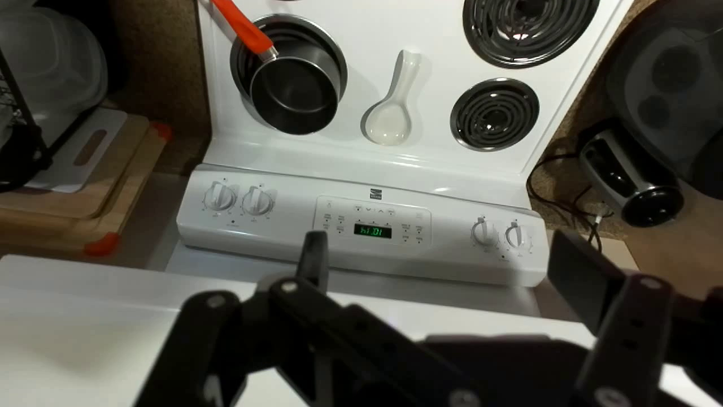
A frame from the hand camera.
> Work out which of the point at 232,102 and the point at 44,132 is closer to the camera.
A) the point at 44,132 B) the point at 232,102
A) the point at 44,132
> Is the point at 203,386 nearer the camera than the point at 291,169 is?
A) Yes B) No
A) Yes
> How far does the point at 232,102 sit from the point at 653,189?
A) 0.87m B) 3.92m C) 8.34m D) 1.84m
A) 0.87m
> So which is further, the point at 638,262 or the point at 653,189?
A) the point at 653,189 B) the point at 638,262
B) the point at 638,262
